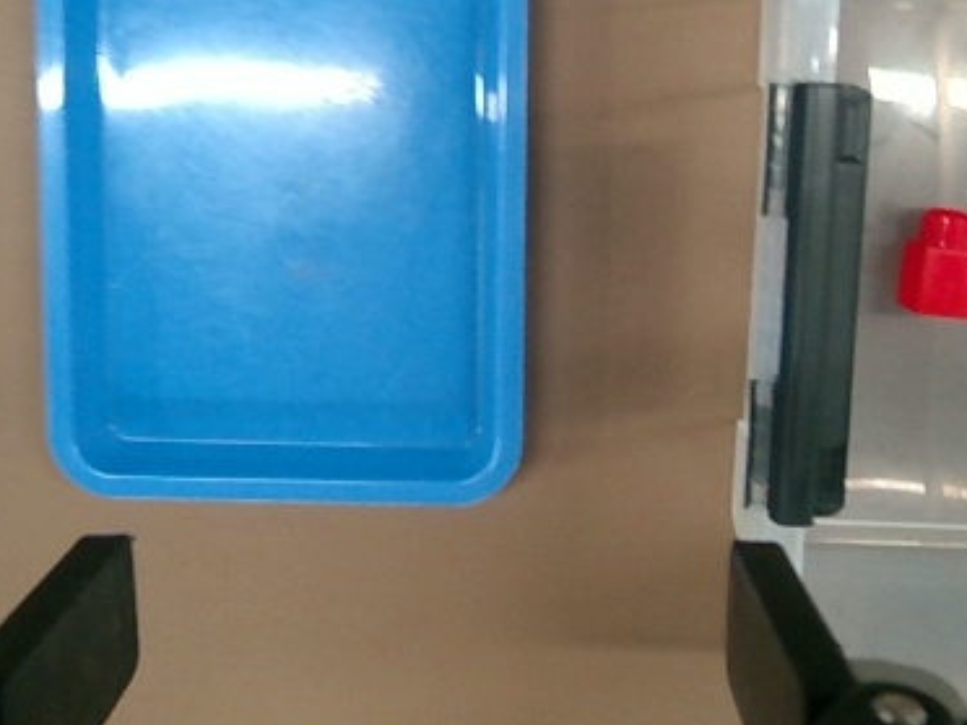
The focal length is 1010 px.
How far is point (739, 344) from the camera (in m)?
0.576
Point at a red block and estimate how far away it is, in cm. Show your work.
Position in the image: (939, 266)
Endpoints: (937, 318), (946, 209)
Size in pixels = √((946 - 937)² + (318 - 209)²) = 109 px
Physical size ≈ 5.8 cm
Distance from the camera = focal length × physical size / size in pixels = 1010 × 5.8 / 109 = 53.7 cm
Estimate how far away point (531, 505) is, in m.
0.587
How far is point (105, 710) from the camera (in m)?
0.138
